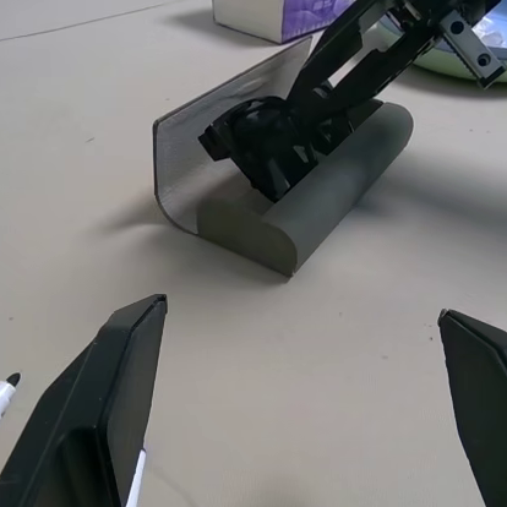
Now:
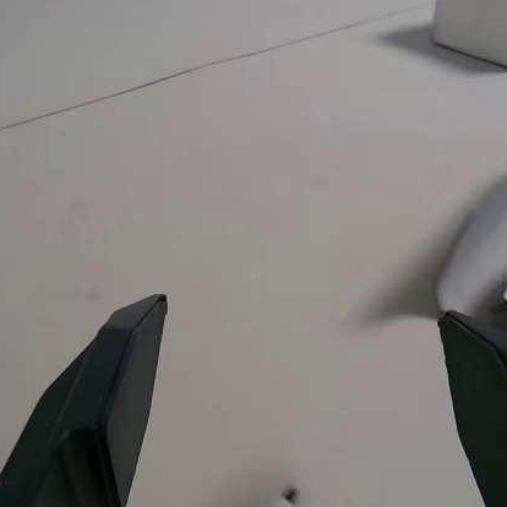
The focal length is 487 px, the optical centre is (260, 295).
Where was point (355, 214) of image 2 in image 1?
[120, 160]
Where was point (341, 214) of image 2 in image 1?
[107, 161]
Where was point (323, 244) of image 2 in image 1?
[86, 185]
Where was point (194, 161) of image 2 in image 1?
out of view
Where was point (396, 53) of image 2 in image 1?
[181, 31]
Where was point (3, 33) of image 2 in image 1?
out of view
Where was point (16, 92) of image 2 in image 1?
out of view
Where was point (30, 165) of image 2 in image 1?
out of view
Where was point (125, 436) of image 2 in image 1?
on the gripper
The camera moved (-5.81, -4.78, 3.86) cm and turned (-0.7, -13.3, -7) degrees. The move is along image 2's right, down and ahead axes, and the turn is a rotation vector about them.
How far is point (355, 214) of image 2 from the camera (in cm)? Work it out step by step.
Match in image 1: (120, 160)
Lens distortion: small
Corrected for the turn = (120, 160) rotated by (0.7, 13.3, 7) degrees = (253, 149)
Parallax in x = 253 − 355 = -102 px
Pixels from centre = 253 − 260 = -7 px
Depth = (focal length × move right − pixels from centre × move ahead) / parallax = (487 × (-5.81) − (-7) × 3.86) / (-102) = (-2829.47 − (-27.02)) / (-102) = -2802.45 / (-102) = 27.5 cm
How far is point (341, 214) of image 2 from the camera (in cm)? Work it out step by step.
Match in image 1: (107, 161)
Lens distortion: small
Corrected for the turn = (107, 161) rotated by (0.7, 13.3, 7) degrees = (241, 150)
Parallax in x = 241 − 341 = -100 px
Pixels from centre = 241 − 260 = -19 px
Depth = (focal length × move right − pixels from centre × move ahead) / parallax = (487 × (-5.81) − (-19) × 3.86) / (-100) = (-2829.47 − (-73.34)) / (-100) = -2756.13 / (-100) = 27.6 cm
